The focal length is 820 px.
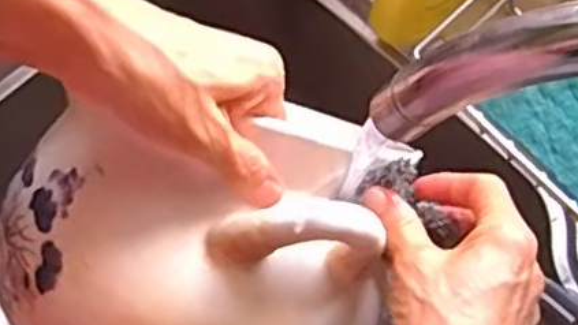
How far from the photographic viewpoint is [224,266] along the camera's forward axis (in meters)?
0.38

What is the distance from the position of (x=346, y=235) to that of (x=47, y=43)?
0.15 meters

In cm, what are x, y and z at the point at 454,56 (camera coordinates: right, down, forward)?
(5.4, -3.5, 26.5)

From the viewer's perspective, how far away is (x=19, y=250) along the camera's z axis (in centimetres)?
40.3

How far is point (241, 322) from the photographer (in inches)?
14.87

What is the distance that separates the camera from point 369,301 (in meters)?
0.43

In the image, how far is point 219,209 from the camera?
14.96 inches

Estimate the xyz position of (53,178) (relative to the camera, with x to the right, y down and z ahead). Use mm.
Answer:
(-112, 7, 406)

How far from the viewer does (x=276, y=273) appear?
38.4 cm

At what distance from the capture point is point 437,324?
1.103ft

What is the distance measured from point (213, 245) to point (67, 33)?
115 mm

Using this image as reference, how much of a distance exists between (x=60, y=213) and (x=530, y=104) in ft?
0.81

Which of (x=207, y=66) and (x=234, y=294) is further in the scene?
(x=234, y=294)

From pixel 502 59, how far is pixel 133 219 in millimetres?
196

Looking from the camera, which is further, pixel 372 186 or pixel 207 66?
pixel 372 186

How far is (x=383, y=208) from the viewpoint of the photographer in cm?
40.0

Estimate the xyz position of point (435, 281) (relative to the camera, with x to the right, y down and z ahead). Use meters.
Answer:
(0.063, 0.051, 0.351)

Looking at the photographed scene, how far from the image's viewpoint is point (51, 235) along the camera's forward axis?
393 mm

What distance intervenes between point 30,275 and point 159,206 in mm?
71

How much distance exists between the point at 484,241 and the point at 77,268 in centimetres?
18.5
